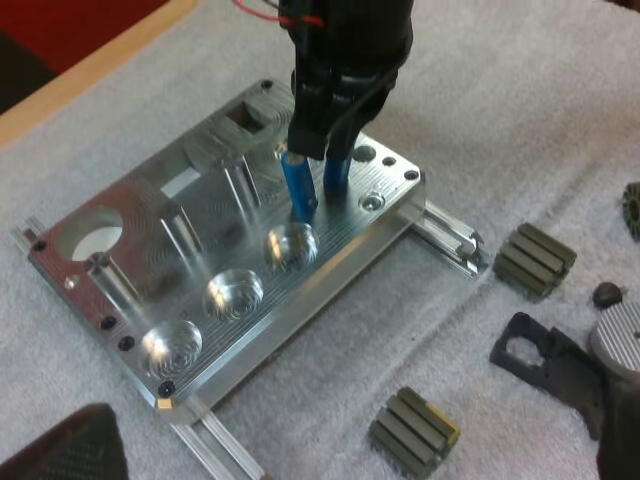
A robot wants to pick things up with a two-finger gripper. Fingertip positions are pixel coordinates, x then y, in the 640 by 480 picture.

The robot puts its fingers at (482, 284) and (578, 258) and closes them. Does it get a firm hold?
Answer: Yes

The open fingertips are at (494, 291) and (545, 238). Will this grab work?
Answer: Yes

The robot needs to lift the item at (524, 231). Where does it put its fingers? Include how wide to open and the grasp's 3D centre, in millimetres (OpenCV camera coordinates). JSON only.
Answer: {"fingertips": [[491, 246], [572, 297]], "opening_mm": 65, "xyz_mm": [138, 14, 426]}

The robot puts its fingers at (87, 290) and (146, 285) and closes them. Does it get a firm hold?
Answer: Yes

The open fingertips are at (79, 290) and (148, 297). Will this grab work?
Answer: Yes

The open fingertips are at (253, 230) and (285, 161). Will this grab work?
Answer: No

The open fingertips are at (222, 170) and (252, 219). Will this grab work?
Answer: Yes

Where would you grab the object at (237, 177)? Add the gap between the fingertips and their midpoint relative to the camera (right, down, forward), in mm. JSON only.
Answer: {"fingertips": [[226, 204], [263, 178]], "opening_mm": 33, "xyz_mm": [-61, -42, 425]}

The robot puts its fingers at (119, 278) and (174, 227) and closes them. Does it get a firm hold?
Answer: No

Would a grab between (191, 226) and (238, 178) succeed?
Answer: No

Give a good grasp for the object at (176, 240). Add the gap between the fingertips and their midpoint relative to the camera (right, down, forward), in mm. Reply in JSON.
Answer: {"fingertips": [[158, 251], [209, 223]], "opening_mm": 38, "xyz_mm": [-99, -9, 408]}

